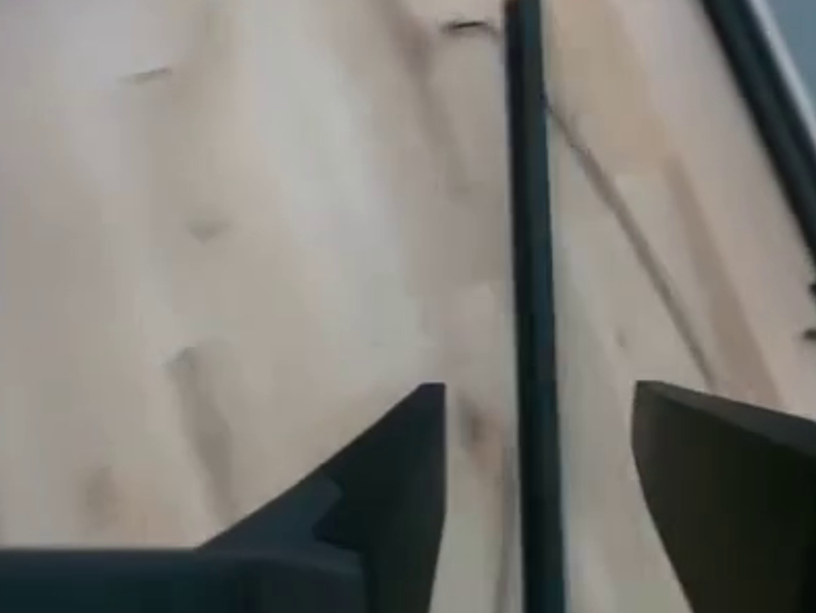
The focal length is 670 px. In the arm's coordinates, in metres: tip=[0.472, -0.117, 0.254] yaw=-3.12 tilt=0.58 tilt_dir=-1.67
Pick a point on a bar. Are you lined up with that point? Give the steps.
Bar: at (528, 333)
Spot straight below the gripper: (458, 429)
Offset right in the picture ≈ 0.037 m
Offset up in the picture ≈ 0.052 m
Picture right, in the arm's axes = (cos(yaw), sin(yaw)) = (cos(-3.12), sin(-3.12)) = (-1.000, -0.022)
Picture up, in the arm's axes = (-sin(yaw), cos(yaw)) = (0.022, -1.000)
Move = offset right * picture right + offset up * picture up = 0.037 * (-1.000, -0.022) + 0.052 * (0.022, -1.000) = (-0.036, -0.053) m
Goal = tip + move = (0.472, -0.117) + (-0.036, -0.053) = (0.436, -0.170) m
Length of the move = sqrt((-0.036)^2 + (-0.053)^2) = 0.064 m
Lined up (within 0.02 m)? 0.064 >= 0.02, so no
